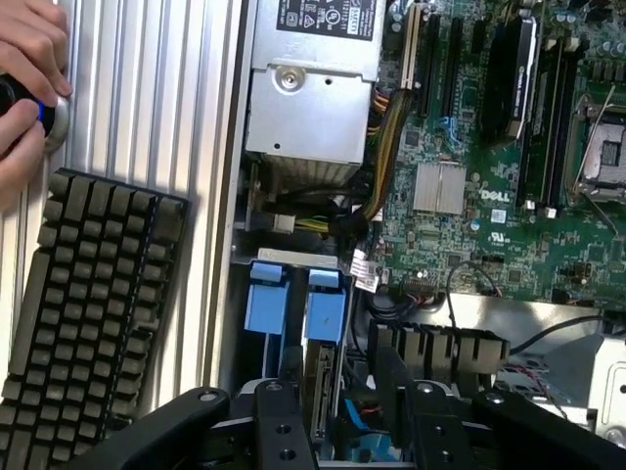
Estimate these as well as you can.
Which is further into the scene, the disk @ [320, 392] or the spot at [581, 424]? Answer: The spot at [581, 424]
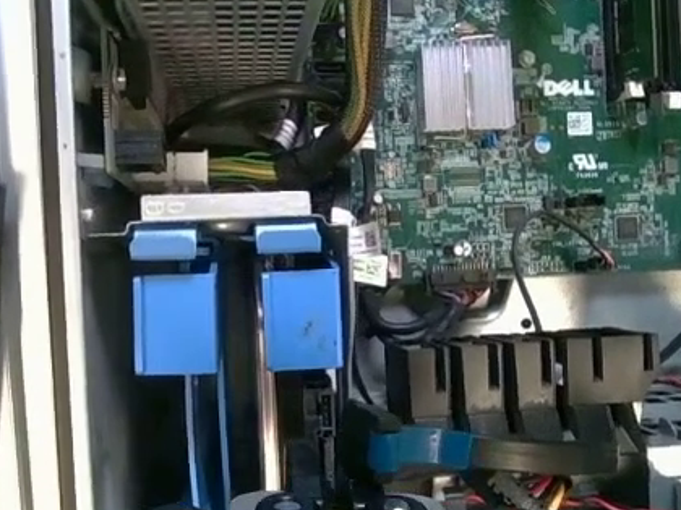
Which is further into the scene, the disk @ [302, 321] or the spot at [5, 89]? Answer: The spot at [5, 89]
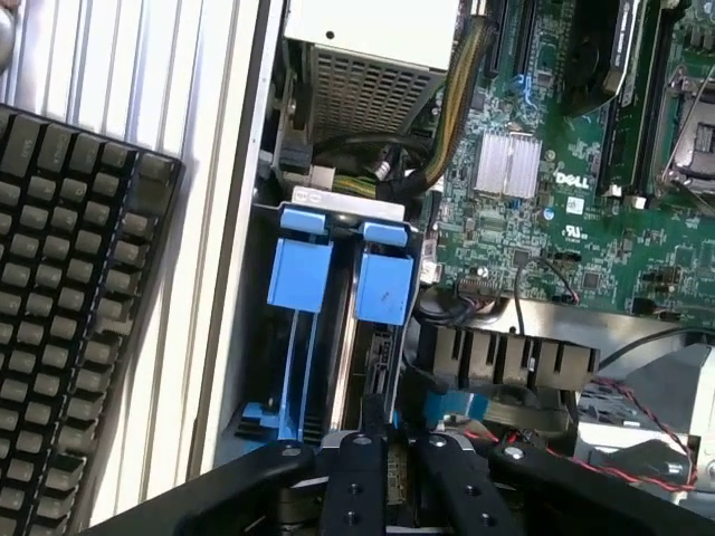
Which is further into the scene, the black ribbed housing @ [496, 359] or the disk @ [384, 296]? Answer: The black ribbed housing
